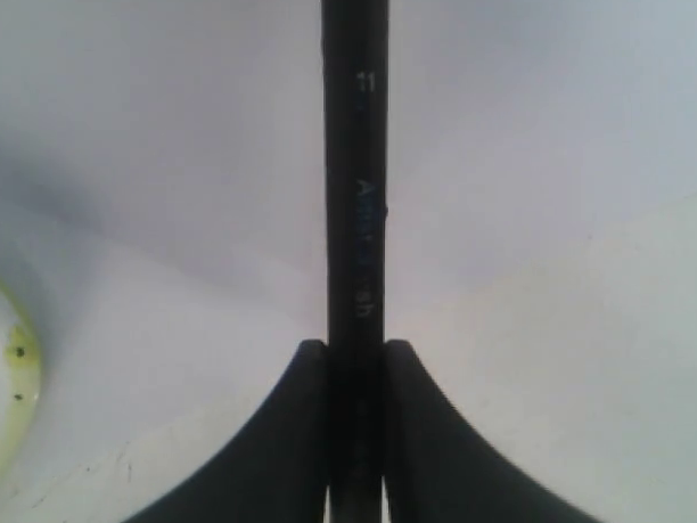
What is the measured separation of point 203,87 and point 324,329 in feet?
0.221

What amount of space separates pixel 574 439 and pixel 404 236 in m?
0.100

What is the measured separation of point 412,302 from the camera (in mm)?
155

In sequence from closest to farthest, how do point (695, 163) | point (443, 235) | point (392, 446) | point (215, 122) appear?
point (392, 446)
point (215, 122)
point (443, 235)
point (695, 163)

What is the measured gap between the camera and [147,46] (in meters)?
0.116

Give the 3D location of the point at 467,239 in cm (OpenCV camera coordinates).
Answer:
(3.3, -0.6, 15.6)

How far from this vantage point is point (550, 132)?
15.5cm

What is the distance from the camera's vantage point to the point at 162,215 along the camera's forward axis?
0.127m

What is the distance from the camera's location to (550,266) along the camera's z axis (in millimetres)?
168

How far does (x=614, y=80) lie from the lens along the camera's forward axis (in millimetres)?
157

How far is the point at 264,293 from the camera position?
0.461 ft

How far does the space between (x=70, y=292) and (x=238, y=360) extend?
0.042 metres

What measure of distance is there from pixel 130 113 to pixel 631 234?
0.147m

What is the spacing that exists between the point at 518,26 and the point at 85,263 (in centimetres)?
12.0

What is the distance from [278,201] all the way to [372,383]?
53 millimetres

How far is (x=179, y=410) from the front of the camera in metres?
0.142

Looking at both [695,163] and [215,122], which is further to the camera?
[695,163]

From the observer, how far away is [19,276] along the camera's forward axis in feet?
0.395

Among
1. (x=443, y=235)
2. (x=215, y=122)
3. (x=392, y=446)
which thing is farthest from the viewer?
(x=443, y=235)

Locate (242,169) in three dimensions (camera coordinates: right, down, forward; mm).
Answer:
(-25, -22, 130)

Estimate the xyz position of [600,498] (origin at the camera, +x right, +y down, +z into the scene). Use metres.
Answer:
(0.090, 0.084, 0.206)

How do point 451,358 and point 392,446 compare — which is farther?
point 451,358
